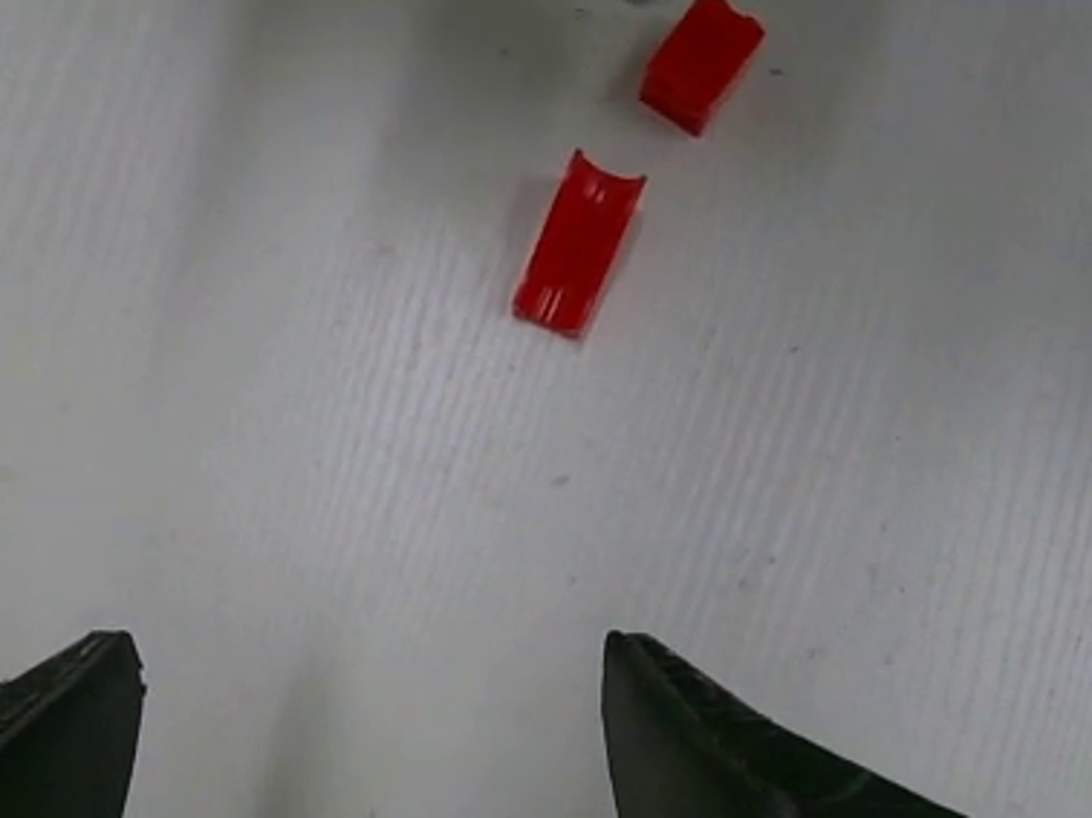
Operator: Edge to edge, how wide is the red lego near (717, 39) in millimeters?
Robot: about 17 mm
